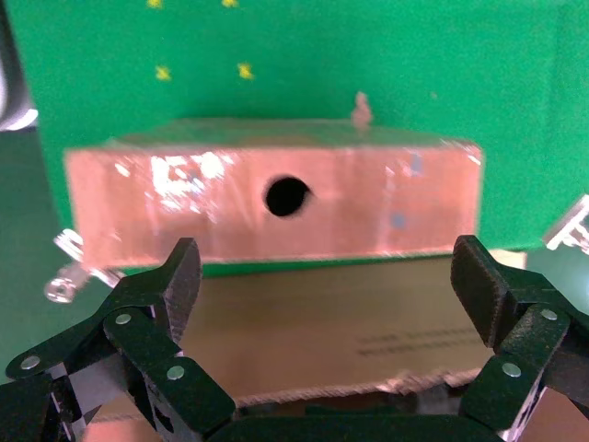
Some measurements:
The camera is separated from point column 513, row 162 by 40.0 cm.
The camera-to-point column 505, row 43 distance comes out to 36.8 cm.
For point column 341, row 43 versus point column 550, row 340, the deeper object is point column 341, row 43.
